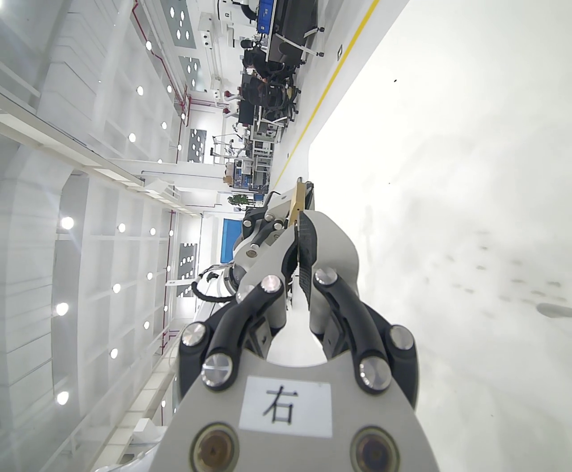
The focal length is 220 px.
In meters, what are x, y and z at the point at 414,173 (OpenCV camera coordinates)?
(0.175, -0.066, 0.277)

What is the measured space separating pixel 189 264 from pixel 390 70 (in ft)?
25.066

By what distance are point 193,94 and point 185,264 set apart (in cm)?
564.2

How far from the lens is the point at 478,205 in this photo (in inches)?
7.63

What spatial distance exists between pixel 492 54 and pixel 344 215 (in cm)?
33.9

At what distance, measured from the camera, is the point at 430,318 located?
0.241 metres

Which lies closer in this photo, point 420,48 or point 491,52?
point 491,52

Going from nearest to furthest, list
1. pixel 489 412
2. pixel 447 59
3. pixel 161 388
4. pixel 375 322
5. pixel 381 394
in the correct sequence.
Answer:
1. pixel 381 394
2. pixel 375 322
3. pixel 489 412
4. pixel 447 59
5. pixel 161 388

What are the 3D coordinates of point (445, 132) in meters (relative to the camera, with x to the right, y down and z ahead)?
(0.184, -0.102, 0.231)

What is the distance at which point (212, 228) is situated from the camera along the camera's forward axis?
23.340 feet

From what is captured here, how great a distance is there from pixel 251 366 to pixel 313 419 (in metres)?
0.026

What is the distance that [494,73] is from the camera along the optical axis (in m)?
0.178

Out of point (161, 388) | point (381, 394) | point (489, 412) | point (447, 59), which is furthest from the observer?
point (161, 388)

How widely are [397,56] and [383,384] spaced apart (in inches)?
16.44

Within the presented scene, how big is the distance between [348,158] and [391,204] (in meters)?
0.183

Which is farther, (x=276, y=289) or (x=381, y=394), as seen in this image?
(x=276, y=289)

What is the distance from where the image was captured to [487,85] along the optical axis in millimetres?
184

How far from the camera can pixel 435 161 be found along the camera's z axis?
9.63 inches

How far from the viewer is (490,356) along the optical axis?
0.562ft

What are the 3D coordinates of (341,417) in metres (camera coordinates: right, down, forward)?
(0.017, 0.058, 0.059)

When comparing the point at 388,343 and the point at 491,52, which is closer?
the point at 388,343

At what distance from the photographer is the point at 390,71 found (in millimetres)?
326

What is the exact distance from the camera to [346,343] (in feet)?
0.272
